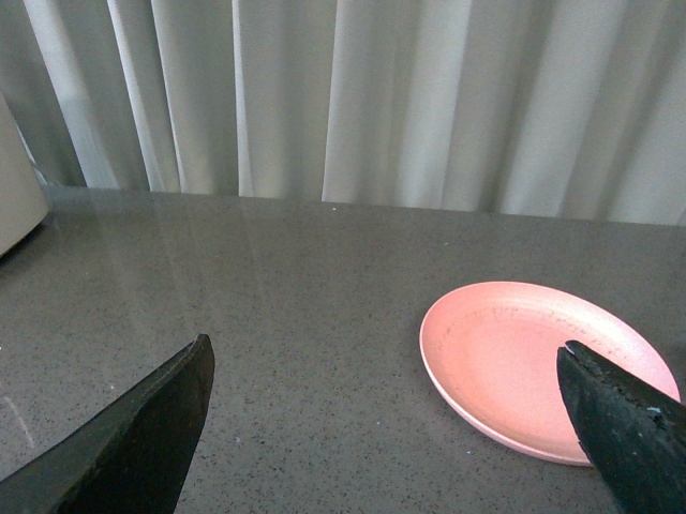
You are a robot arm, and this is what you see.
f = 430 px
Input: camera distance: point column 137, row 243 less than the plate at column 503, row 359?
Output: No.
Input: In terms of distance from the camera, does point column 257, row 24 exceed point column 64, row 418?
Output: Yes.
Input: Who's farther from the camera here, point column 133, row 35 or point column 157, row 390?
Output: It's point column 133, row 35.
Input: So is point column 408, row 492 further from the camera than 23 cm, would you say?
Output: Yes.
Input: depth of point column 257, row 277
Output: It's roughly 55.9 cm from the lens.
